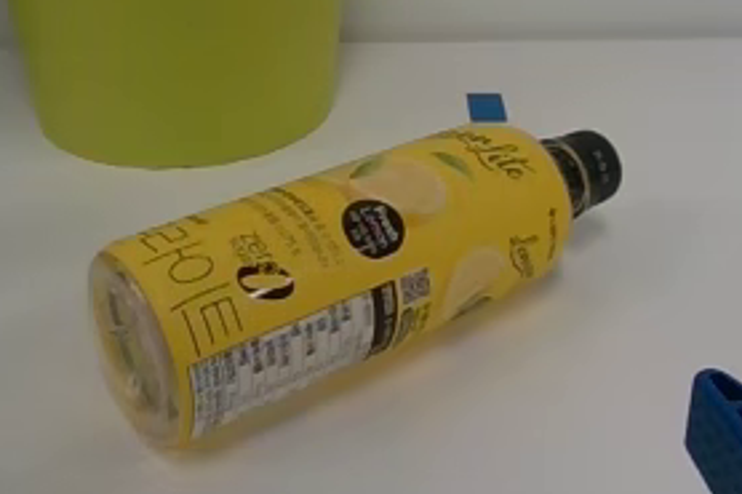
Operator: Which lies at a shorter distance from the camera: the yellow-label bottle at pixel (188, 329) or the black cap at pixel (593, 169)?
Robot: the yellow-label bottle
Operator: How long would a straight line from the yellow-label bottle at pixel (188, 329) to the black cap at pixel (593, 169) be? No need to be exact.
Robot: about 19 cm
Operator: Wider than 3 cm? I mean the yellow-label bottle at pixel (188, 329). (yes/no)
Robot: yes
